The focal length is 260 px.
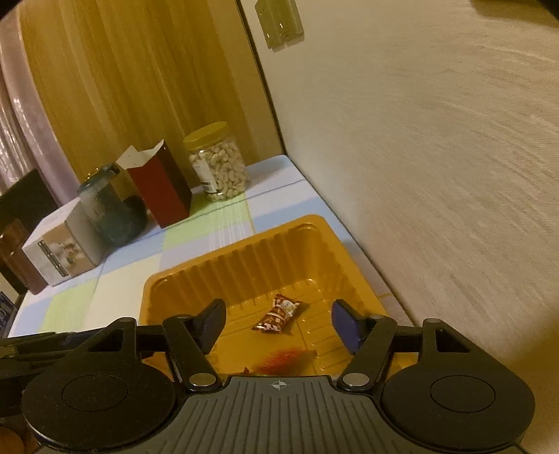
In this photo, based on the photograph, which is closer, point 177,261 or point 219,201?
point 177,261

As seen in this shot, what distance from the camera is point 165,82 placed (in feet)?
1.450

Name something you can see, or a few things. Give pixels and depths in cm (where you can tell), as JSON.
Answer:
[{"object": "open dark-red carton", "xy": [159, 186], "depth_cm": 44.3}, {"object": "small red-brown wrapped snack", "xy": [277, 312], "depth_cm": 25.9}, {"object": "blurred red snack", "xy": [283, 359], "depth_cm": 23.3}, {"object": "orange plastic tray", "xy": [237, 251], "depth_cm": 27.4}, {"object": "white box", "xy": [58, 256], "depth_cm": 43.6}, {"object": "dark glass jar", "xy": [110, 209]}]

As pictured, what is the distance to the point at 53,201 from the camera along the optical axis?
0.797 metres

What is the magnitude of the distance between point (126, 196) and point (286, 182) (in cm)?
33.2

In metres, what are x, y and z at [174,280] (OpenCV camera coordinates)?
(-0.114, 0.043, 0.274)

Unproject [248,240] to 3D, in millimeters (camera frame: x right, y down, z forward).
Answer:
(-30, -2, 277)

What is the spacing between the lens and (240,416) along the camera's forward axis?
0.046 meters

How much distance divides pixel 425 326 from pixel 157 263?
42.4 cm

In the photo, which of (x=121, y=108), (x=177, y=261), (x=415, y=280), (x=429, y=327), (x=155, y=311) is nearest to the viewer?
(x=429, y=327)

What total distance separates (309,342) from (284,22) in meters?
0.354

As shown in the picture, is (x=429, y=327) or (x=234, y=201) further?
(x=234, y=201)

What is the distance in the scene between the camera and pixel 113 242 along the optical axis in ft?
1.599

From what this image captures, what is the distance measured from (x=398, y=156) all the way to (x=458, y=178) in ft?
0.195

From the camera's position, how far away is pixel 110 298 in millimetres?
383

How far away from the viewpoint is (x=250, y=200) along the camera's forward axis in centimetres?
47.4

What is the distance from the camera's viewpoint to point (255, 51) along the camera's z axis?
44.6 centimetres

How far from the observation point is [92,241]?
0.487 meters
